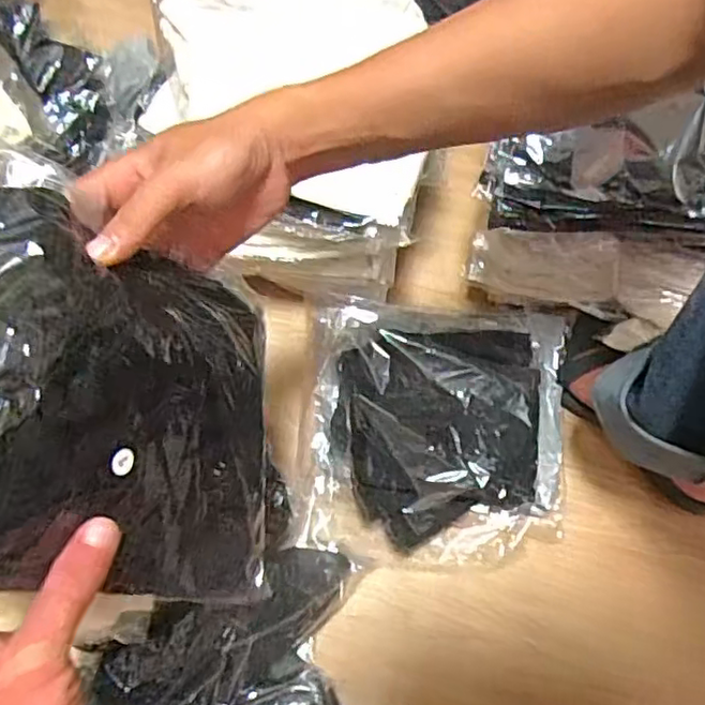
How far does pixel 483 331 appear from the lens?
25.95 inches

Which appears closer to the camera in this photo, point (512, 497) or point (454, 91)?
point (454, 91)

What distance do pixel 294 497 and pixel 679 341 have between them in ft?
1.17

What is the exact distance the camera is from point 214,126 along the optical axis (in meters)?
0.36

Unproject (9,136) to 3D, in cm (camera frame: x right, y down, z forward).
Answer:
(-27.8, -17.4, 53.7)

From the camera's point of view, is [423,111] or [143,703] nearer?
[423,111]

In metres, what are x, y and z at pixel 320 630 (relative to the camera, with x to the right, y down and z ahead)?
(-0.029, 0.253, 0.604)

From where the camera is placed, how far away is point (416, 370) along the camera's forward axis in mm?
629

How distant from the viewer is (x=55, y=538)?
305 millimetres

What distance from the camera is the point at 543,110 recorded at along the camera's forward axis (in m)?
0.36

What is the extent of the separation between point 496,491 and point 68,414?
0.40m

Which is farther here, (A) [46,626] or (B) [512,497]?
(B) [512,497]

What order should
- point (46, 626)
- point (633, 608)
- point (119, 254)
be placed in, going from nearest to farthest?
point (46, 626), point (119, 254), point (633, 608)

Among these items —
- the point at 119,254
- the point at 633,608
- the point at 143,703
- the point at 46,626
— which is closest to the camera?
the point at 46,626

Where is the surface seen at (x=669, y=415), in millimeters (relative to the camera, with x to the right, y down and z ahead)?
(223, 44, 468)

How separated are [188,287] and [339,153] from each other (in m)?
0.12

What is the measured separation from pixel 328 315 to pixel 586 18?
0.40 m

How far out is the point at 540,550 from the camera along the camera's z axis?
0.63 metres

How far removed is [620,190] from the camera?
53.1 cm

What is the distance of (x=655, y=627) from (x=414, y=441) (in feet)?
0.91

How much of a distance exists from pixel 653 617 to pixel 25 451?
1.842 feet

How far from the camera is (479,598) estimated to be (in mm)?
616

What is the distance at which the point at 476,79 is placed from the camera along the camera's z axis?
0.35m
